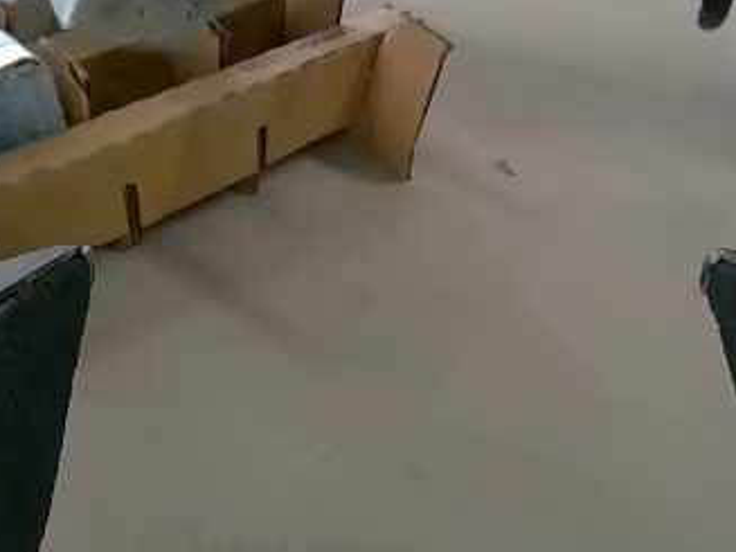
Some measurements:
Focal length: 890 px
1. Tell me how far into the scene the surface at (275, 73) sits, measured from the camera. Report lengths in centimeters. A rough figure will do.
Approximately 24 centimeters
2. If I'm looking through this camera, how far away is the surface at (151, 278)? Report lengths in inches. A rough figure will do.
Approximately 9 inches
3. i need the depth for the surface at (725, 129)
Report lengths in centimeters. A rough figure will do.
Approximately 31 centimeters
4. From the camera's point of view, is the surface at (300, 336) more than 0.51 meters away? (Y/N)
N
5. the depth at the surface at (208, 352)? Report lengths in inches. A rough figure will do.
Approximately 8 inches
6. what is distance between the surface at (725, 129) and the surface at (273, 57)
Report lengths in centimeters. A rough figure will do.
Approximately 16 centimeters
